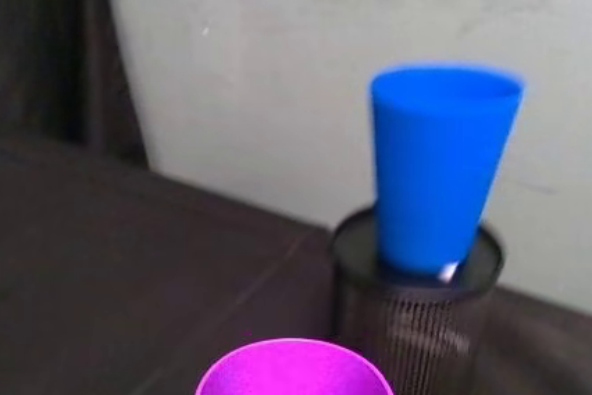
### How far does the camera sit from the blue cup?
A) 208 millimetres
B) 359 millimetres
A

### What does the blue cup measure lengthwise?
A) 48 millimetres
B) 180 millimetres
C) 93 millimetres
C

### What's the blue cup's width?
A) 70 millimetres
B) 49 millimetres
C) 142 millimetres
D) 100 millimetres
B

